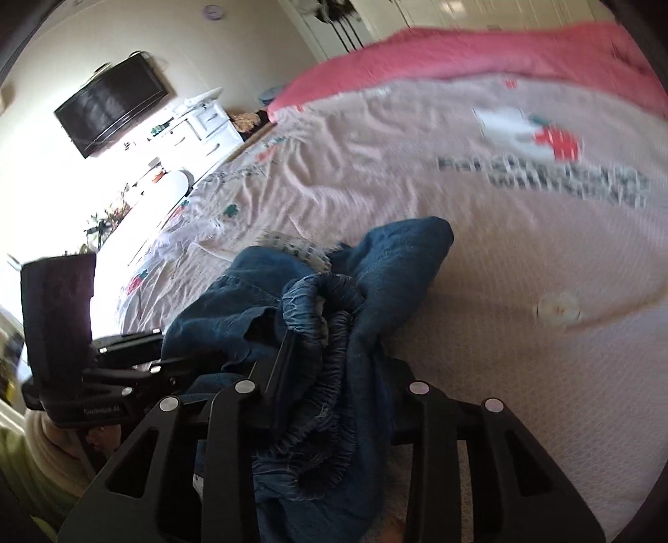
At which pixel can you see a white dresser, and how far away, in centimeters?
[209,125], 133.3 centimeters

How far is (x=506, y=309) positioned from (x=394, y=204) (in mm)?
149

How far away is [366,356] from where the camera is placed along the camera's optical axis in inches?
4.05

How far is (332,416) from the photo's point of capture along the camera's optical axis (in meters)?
0.099

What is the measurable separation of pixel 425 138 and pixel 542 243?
226 millimetres

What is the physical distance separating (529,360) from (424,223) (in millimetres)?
98

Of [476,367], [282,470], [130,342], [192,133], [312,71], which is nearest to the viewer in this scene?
[282,470]

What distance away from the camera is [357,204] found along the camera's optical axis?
26.4 cm

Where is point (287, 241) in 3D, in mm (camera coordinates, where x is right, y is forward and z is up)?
(-34, 196, 26)

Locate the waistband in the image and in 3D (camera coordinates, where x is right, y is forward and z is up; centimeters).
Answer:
(330, 376), at (-0.1, 10.7, -4.5)

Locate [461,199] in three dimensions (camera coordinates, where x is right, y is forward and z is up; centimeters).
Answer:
(11.6, 20.2, 6.7)

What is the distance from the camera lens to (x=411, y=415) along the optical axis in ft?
0.222

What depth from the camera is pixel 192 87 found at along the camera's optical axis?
1417mm

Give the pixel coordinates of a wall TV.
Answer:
[111, 102]

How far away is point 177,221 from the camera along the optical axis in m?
0.540

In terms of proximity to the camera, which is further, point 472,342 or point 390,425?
point 472,342

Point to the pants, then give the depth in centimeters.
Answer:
(368, 293), 12.4 centimeters

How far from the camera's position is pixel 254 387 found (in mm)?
74

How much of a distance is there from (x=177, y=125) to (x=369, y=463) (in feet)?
5.854

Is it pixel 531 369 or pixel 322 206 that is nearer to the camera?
pixel 531 369

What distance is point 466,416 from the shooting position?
6.6 cm
